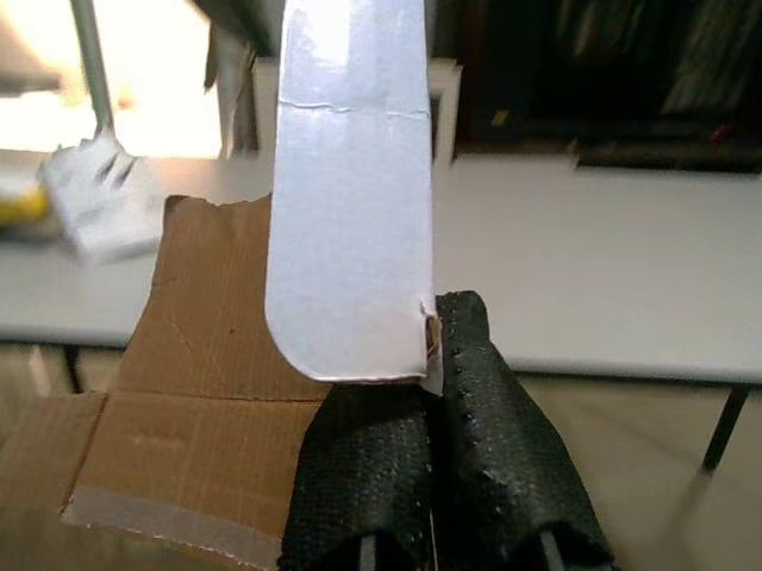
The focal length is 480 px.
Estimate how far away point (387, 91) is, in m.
0.087
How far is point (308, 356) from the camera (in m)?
0.061
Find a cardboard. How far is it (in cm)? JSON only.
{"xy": [181, 457], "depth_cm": 11.9}
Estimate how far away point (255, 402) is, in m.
0.118
